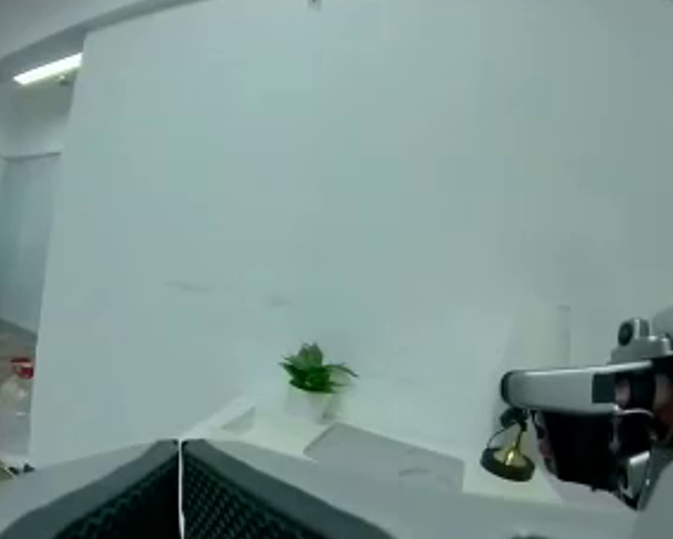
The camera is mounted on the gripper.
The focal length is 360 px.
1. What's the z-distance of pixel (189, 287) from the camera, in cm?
approximately 105.8 centimetres
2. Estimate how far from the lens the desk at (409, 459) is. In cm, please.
approximately 64.0 centimetres
